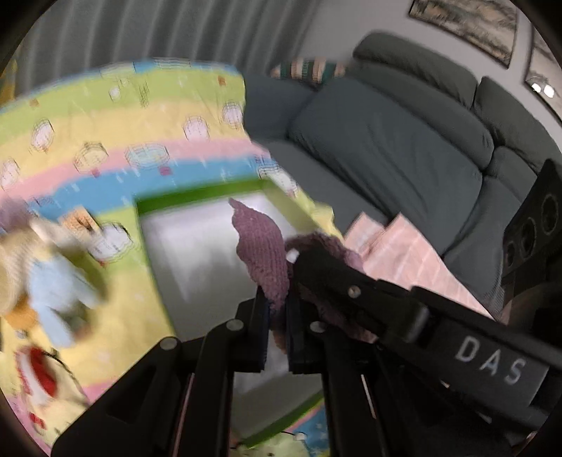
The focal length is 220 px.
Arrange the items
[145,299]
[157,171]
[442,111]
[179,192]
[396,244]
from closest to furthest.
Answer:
[145,299]
[179,192]
[157,171]
[396,244]
[442,111]

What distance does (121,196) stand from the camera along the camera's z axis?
29.0 centimetres

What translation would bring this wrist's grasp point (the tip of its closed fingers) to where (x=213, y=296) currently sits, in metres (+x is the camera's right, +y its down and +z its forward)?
(-0.079, 0.042, 0.102)

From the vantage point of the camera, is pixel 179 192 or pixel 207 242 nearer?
pixel 179 192

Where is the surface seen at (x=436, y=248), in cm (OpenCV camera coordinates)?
(46.0, 5.3, 52.1)

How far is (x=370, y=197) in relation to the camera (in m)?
0.597

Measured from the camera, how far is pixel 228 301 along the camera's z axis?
23.5 cm

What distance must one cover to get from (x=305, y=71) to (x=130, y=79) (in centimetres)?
72.9

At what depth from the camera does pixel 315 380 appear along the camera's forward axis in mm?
189

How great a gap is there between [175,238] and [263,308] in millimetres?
226

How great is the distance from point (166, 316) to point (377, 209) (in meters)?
0.595

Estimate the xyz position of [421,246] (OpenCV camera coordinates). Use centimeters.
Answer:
(37.3, 4.3, 48.9)

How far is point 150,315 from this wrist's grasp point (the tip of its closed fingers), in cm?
16.6

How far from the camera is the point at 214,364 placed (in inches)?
2.26

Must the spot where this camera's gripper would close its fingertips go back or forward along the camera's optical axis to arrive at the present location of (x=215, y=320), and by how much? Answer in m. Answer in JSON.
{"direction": "forward", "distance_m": 0.082}

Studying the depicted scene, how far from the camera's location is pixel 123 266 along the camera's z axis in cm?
21.6

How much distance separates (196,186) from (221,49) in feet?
3.273

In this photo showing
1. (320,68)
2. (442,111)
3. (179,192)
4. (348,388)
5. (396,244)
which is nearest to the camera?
(348,388)

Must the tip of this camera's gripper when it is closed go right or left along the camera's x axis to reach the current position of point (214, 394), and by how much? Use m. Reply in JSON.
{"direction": "left", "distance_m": 0.019}

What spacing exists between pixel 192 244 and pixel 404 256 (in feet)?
1.422

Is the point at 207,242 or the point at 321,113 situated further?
the point at 321,113

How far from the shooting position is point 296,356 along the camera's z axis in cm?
6.7

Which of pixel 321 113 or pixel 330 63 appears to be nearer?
pixel 321 113

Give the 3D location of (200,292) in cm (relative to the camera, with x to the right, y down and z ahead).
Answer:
(-9.5, 7.2, 23.0)

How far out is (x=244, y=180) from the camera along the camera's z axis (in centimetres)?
30.1

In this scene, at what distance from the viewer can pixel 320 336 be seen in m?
0.072

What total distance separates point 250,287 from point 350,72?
934 mm
